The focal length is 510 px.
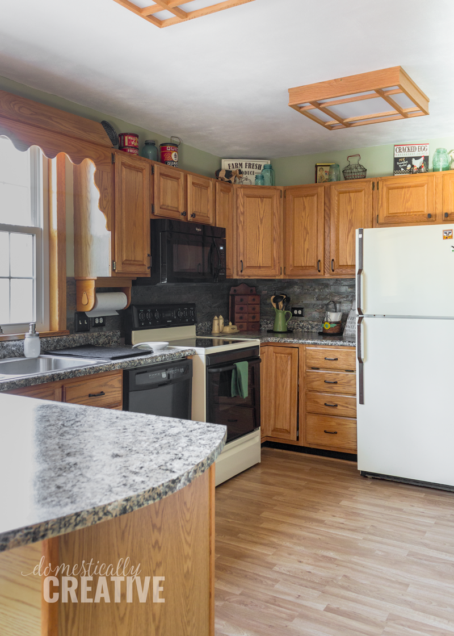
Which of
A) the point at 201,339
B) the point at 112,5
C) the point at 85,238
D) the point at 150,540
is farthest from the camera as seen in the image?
the point at 201,339

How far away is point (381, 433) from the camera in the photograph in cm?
342

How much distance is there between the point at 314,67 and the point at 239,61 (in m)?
0.40

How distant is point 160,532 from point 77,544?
0.71 feet

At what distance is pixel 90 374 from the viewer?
8.19ft

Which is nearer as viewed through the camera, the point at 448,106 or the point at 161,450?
the point at 161,450

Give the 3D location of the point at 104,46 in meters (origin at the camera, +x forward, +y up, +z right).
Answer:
(2.42, 1.29, -0.58)

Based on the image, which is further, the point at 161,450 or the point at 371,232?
the point at 371,232

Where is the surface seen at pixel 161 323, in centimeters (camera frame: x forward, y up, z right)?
(366, -4, -47)

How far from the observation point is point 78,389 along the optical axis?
2.45m

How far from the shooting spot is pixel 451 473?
10.5ft

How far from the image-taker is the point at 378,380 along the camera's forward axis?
3.41m

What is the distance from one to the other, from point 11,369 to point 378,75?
2.45m

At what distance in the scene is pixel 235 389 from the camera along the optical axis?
3.50 m

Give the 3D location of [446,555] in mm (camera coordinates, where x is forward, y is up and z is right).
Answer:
(2430, -1132, 1045)

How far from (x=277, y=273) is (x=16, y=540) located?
3747mm

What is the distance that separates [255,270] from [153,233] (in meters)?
1.20

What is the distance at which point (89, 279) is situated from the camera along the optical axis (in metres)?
3.11

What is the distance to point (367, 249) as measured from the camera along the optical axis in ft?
11.2

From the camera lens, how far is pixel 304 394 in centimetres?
392

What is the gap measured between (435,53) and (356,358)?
1931mm

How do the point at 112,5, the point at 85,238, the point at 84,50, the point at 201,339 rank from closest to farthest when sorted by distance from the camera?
the point at 112,5 → the point at 84,50 → the point at 85,238 → the point at 201,339

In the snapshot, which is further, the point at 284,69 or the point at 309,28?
the point at 284,69
